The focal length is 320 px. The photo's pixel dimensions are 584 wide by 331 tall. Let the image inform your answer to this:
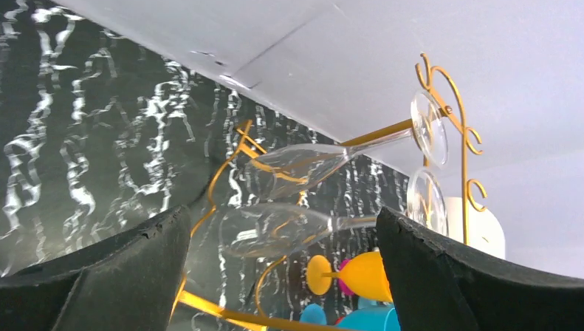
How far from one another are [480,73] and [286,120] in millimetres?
358

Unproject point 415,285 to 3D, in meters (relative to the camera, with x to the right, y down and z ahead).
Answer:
(0.039, 0.038, 0.100)

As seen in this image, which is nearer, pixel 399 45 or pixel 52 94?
pixel 52 94

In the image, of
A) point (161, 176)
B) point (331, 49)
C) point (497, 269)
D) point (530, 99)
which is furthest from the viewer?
point (530, 99)

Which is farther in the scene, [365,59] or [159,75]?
[365,59]

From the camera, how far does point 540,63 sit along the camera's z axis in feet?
1.723

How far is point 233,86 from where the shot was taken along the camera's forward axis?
573 mm

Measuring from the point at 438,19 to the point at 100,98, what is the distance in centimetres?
46.4

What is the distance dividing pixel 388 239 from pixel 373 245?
712mm

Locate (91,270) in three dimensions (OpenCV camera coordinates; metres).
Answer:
(-0.045, 0.024, 0.070)

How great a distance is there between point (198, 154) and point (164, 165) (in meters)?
0.059

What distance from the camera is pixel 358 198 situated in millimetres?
791

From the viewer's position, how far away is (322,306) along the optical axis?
0.614 m

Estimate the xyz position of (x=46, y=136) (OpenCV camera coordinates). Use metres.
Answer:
(-0.278, -0.033, 0.353)

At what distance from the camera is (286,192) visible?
0.377 m

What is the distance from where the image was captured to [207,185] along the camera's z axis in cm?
49.2

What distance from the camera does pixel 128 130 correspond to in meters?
0.421

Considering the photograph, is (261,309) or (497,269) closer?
(497,269)

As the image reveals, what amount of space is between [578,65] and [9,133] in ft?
2.648

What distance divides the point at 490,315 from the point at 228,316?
0.392 metres

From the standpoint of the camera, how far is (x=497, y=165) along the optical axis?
93.9 cm

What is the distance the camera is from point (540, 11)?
0.431m

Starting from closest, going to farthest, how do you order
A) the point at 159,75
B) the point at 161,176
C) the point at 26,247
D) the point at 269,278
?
the point at 26,247, the point at 161,176, the point at 159,75, the point at 269,278
